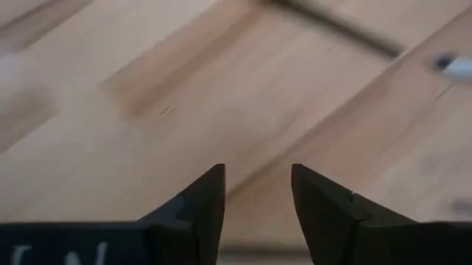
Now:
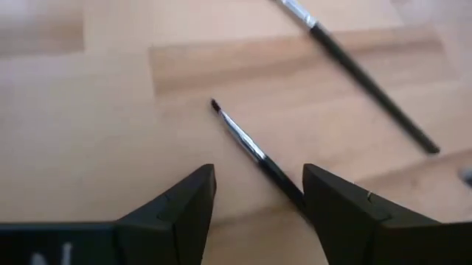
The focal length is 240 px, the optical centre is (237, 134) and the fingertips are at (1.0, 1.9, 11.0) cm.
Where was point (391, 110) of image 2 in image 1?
[344, 30]
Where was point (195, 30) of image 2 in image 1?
[134, 46]
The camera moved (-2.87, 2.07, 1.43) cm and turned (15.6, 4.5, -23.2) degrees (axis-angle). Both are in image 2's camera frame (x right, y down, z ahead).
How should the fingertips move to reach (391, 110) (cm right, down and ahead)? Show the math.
In image 1: (344, 30)
Lens distortion: small
Without the rotation = (344, 30) rotated by (-15.6, -4.5, 23.2) degrees = (335, 143)
Disparity in x = 335 - 391 = -56 px
Pixels from centre = 335 - 237 = 98 px
Depth = (focal length * move right - pixels from centre * move ahead) / disparity = (240 * (-2.87) - 98 * 1.43) / (-56) = (-688.8 - 140.14) / (-56) = -828.94 / (-56) = 14.8 cm
Right of the camera = (x - centre x) * depth / focal length = (391 - 237) * 14.8 / 240 = 9.5 cm
Down from the camera = (y - centre y) * depth / focal length = (110 - 134) * 14.8 / 240 = -1.5 cm
From the fingertips = (right, down, depth) - fingertips = (9.5, -1.5, 14.8) - (1.0, 1.9, 11.0) = (8.5, -3.4, 3.8) cm
Is that point where the fingertips would close? no
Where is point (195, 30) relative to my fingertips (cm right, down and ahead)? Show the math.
In image 1: (134, 46)
Lens distortion: small
Without the rotation = (134, 46) rotated by (-15.6, -4.5, 23.2) degrees = (149, 77)
Disparity in y = 77 - 30 = 47 px
Pixels from centre = 77 - 134 = -57 px
Depth = (focal length * move down - pixels from centre * move ahead) / disparity = (240 * 2.07 - (-57) * 1.43) / 47 = (496.8 - (-81.51)) / 47 = 578.31 / 47 = 12.3 cm
Right of the camera = (x - centre x) * depth / focal length = (195 - 237) * 12.3 / 240 = -2.2 cm
Down from the camera = (y - centre y) * depth / focal length = (30 - 134) * 12.3 / 240 = -5.3 cm
From the fingertips = (right, down, depth) - fingertips = (-2.2, -5.3, 12.3) - (1.0, 1.9, 11.0) = (-3.2, -7.2, 1.3) cm
Is that point where the fingertips would close? no
